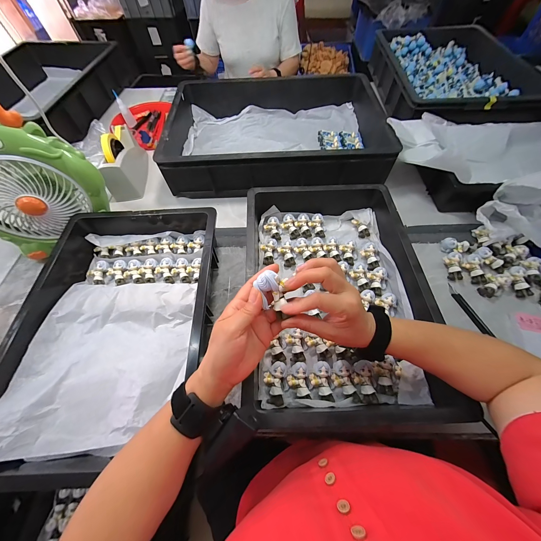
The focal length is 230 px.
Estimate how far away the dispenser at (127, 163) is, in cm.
64.0
